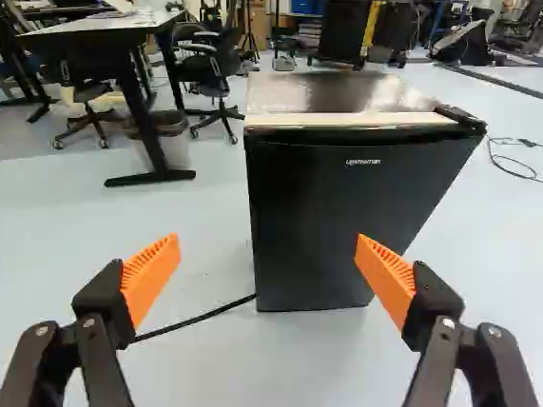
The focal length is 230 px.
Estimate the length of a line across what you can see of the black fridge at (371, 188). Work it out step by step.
Real span ≈ 45.5 cm
Edges: (249, 193), (449, 186)
Span in pixels = √((449 - 249)² + (193 - 186)²) = 200 px
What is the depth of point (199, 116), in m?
2.324
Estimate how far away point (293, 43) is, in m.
4.316
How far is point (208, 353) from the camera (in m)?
0.803
